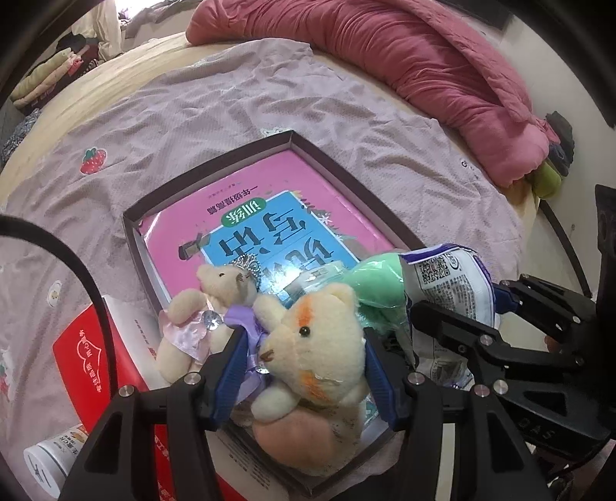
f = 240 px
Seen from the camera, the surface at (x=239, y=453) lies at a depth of 11.2cm.
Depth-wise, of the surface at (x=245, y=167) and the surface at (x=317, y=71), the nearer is the surface at (x=245, y=167).
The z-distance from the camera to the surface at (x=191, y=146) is 26.8cm.
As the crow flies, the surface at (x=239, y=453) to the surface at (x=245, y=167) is 28.0cm.
